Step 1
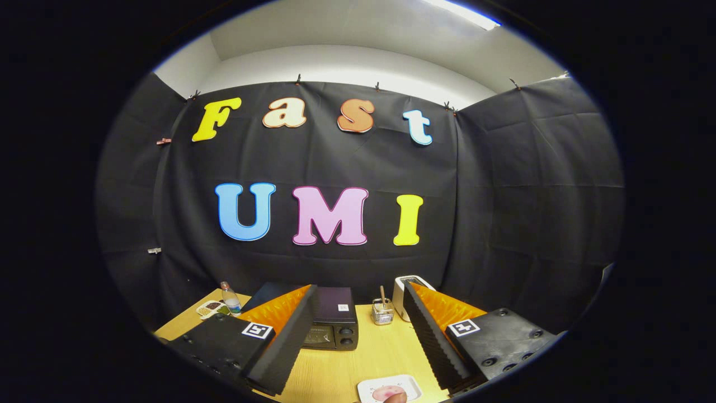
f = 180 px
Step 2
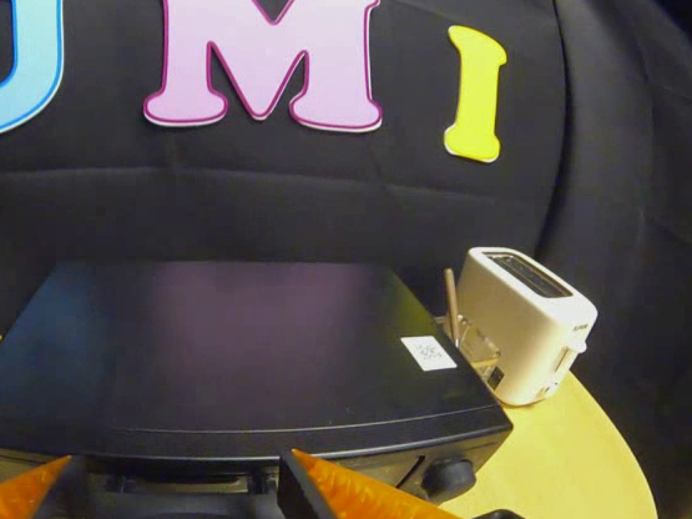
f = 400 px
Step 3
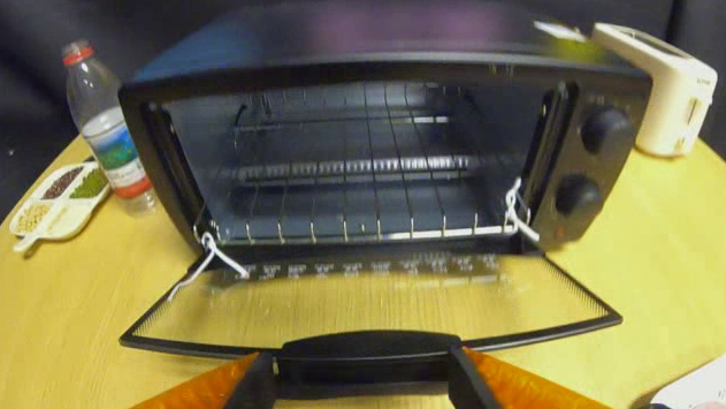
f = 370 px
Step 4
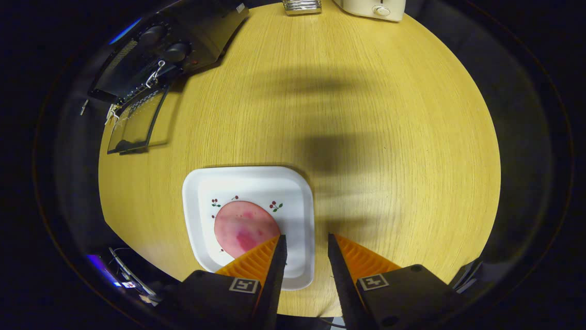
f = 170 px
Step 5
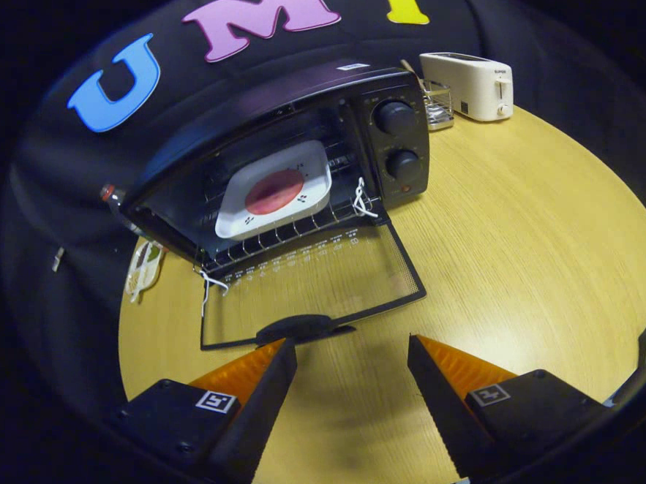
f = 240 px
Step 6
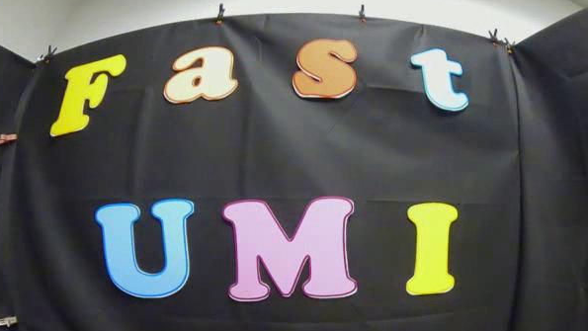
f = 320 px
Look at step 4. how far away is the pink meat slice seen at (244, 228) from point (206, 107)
0.187 m.
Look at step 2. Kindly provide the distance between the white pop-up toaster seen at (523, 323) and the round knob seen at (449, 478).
0.369 m.
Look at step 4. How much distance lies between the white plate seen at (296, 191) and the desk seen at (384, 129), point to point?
0.116 m.
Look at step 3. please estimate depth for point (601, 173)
0.236 m.
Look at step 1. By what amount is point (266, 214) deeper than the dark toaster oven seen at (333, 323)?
0.411 m.
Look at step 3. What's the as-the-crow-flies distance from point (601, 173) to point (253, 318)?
0.295 m.
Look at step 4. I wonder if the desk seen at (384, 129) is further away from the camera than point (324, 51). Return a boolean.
False
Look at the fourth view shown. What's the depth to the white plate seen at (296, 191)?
0.159 m.
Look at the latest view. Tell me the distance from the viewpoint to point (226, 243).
0.848 m.
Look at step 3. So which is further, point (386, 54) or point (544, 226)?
Point (544, 226).
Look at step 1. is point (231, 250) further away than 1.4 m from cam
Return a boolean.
False
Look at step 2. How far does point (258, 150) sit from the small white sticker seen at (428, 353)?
0.452 m.
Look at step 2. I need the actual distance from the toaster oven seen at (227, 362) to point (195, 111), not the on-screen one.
0.459 m.
